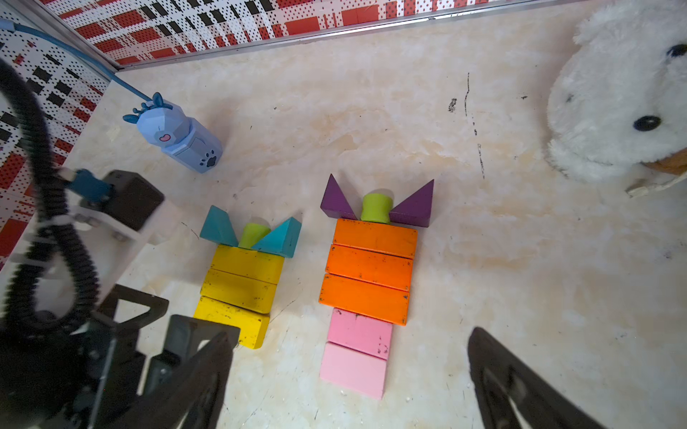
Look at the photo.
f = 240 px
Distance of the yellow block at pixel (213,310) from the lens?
It's about 10.9 in away.
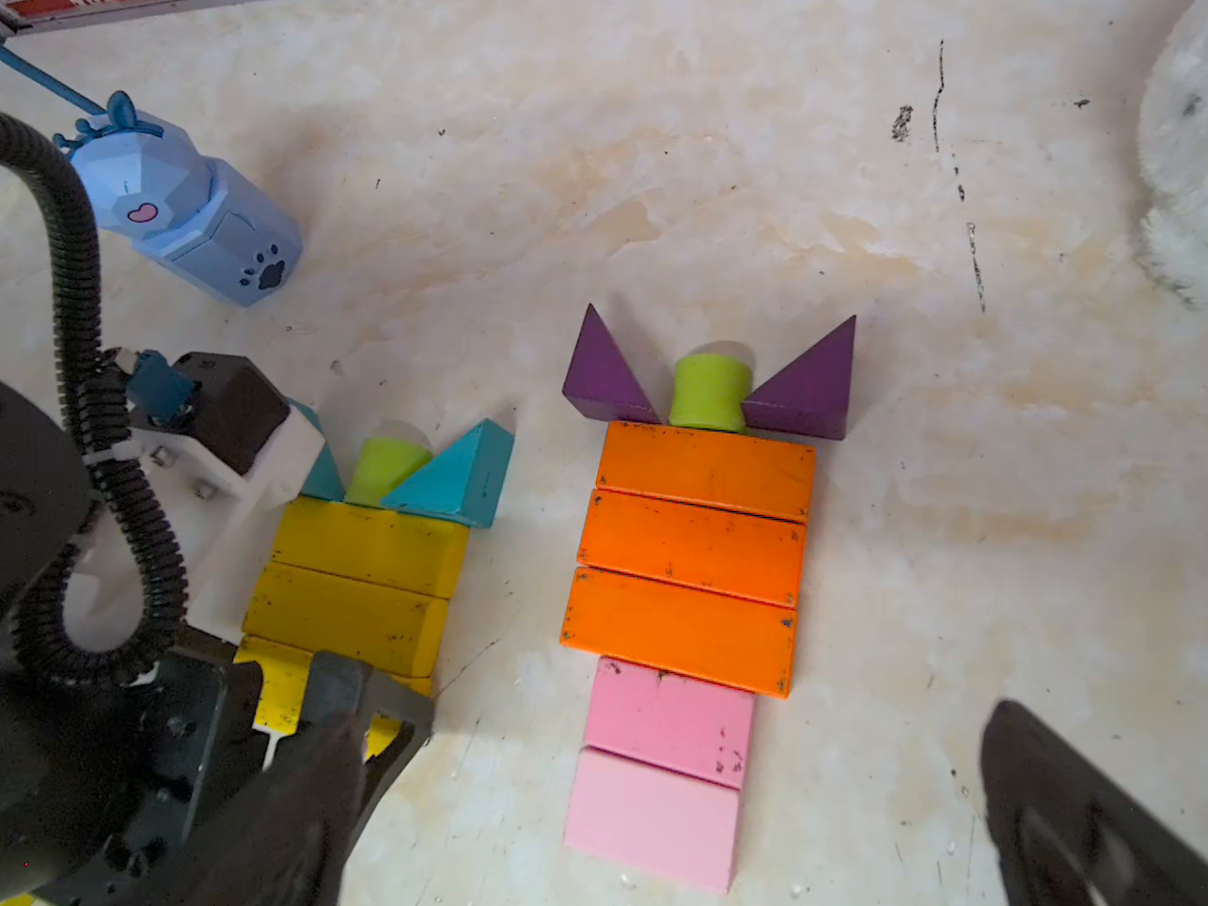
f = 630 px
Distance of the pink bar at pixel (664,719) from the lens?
It's about 9.0 in away.
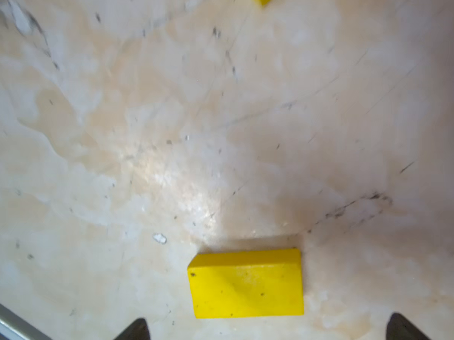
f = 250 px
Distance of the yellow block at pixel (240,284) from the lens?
It's about 5.3 in away.
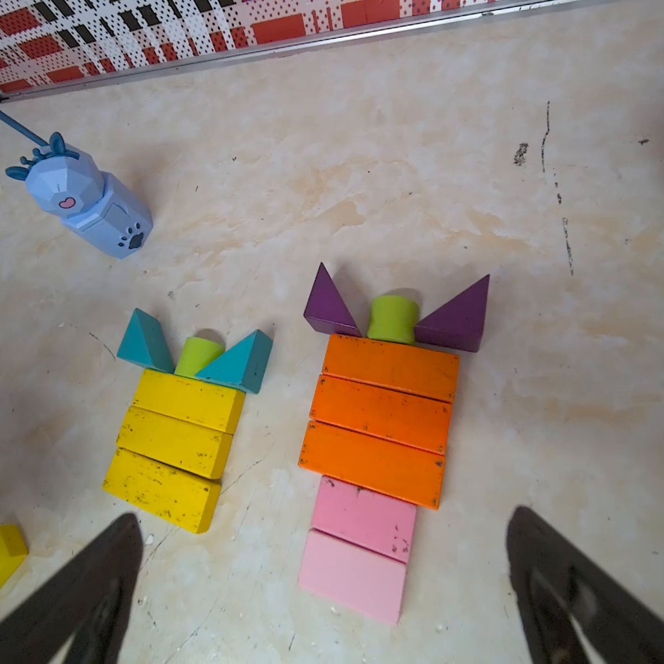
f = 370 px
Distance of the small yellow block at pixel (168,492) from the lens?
It's about 10.4 in away.
